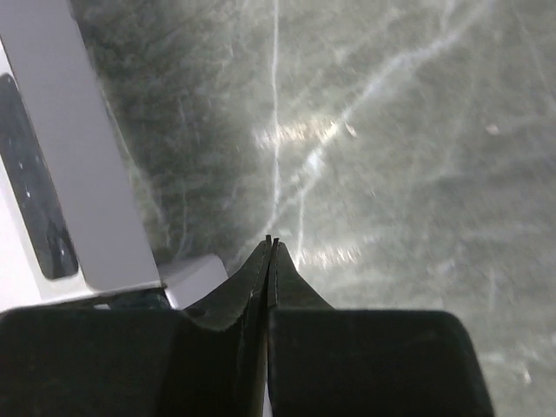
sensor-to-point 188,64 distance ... 0.239 metres
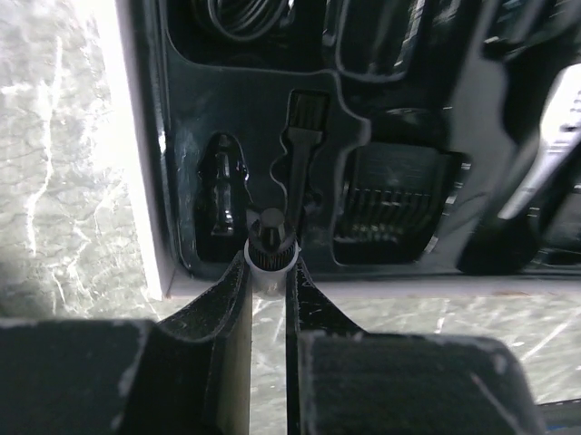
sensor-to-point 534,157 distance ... 0.150 metres
